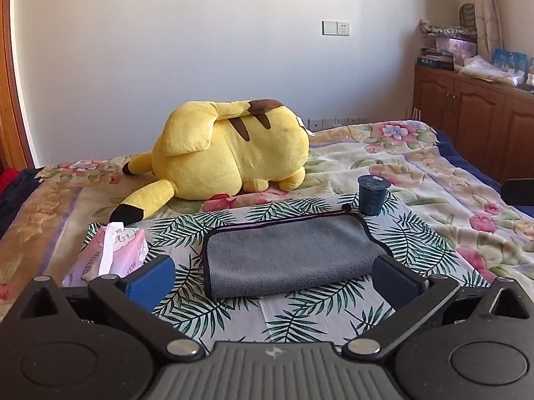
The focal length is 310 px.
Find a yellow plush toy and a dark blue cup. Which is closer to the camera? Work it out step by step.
Yellow plush toy: at (228, 157), depth: about 67.2 cm
Dark blue cup: at (372, 196), depth: about 56.7 cm
Depths: 56.7 < 67.2
Closer: dark blue cup
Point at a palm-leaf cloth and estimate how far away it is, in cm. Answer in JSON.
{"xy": [417, 243], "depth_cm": 50.1}
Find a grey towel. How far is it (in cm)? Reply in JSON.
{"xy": [289, 255], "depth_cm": 46.9}
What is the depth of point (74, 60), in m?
1.282
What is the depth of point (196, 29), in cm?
138.9
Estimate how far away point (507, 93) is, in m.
1.055
